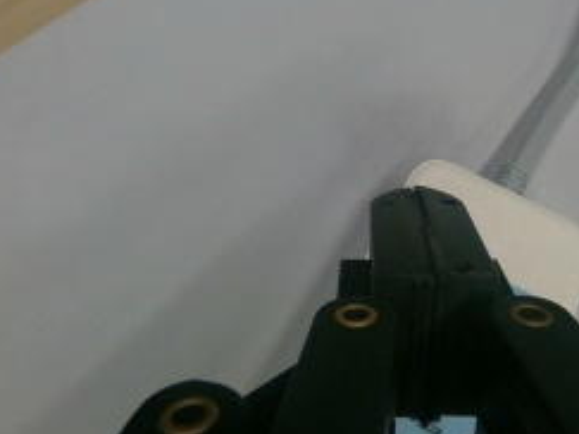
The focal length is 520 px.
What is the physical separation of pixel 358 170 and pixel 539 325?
0.153m

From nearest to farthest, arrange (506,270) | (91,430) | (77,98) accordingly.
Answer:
1. (506,270)
2. (91,430)
3. (77,98)

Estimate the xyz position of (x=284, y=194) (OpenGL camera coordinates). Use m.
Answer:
(-0.001, 0.009, -0.214)

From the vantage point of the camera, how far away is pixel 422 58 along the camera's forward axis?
0.773ft

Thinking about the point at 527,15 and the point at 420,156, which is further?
the point at 527,15

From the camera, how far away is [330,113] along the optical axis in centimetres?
22.7

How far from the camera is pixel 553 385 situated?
0.185ft

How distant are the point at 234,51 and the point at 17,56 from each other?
0.312 feet

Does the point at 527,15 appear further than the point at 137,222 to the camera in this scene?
Yes

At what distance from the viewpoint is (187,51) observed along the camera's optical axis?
9.55 inches

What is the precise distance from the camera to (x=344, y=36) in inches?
9.53

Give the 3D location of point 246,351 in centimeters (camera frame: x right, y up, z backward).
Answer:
(-1.5, -4.8, -19.2)

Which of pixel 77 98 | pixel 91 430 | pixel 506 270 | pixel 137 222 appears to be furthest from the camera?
pixel 77 98

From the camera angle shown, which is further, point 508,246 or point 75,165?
point 75,165

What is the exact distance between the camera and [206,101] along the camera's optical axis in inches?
9.13

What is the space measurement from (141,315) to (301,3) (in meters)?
0.160

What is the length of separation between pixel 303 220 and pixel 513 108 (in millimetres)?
110

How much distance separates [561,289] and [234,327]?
11.5 cm

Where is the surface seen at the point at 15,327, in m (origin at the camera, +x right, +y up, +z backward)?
(-0.096, -0.039, -0.201)

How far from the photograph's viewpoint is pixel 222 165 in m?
0.220

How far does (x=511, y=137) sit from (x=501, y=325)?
0.566 ft

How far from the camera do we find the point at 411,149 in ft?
0.717

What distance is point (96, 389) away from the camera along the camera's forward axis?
0.625 ft
